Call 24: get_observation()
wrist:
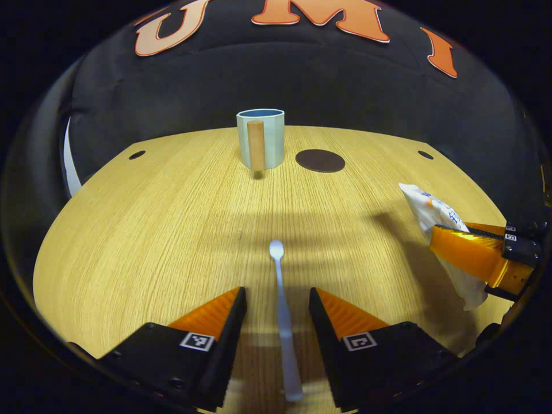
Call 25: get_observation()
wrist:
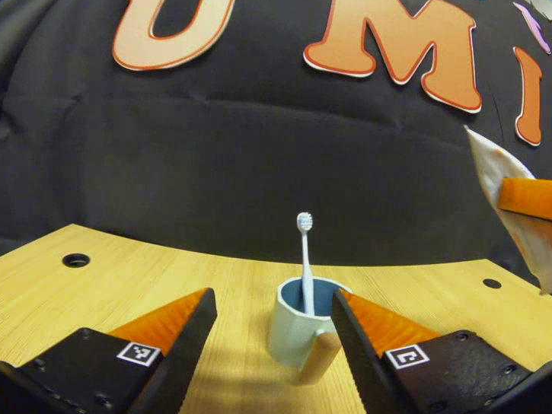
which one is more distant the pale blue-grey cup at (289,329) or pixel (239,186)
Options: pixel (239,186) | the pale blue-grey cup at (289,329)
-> pixel (239,186)
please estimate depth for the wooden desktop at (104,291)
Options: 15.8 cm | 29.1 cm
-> 29.1 cm
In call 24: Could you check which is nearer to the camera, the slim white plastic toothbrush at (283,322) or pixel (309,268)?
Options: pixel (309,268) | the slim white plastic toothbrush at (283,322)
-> the slim white plastic toothbrush at (283,322)
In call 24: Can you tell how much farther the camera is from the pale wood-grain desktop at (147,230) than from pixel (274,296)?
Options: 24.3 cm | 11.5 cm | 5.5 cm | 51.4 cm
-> 5.5 cm
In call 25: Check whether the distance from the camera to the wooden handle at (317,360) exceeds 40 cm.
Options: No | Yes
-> No
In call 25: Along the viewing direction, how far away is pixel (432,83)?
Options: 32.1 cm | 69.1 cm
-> 32.1 cm
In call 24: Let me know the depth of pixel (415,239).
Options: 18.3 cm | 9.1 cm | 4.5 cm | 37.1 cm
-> 18.3 cm
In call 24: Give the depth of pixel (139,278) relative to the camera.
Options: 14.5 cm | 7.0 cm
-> 14.5 cm
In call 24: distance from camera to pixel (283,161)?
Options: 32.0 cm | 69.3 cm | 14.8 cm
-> 32.0 cm
